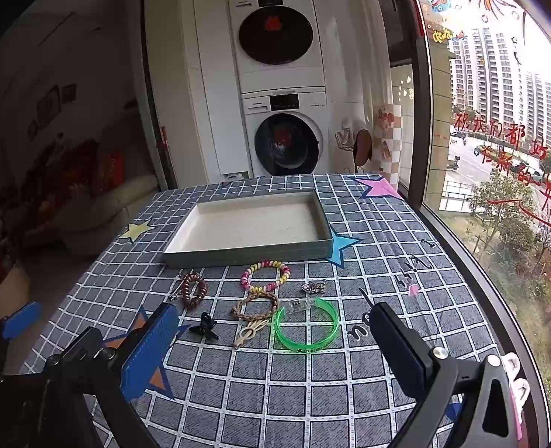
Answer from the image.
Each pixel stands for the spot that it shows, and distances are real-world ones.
[INFO] line length the spot at pixel <134, 338> to the spot at pixel <337, 126>: 1692 mm
[INFO] camera proximity the spot at pixel <303, 266> vs the spot at pixel <254, 58>: the spot at pixel <303, 266>
[INFO] shallower of the spot at pixel <306, 255> and the spot at pixel <235, 363>: the spot at pixel <235, 363>
[INFO] farther from camera (the spot at pixel <337, 126> vs the spot at pixel <238, 209>): the spot at pixel <337, 126>
[INFO] sensor-to-spot at pixel <134, 338> distance: 69 mm
[INFO] straight-line distance the spot at pixel <306, 255> to the spot at pixel <235, 363>: 197 mm
[INFO] the spot at pixel <238, 209> ↔ the spot at pixel <254, 58> distance: 1324 mm
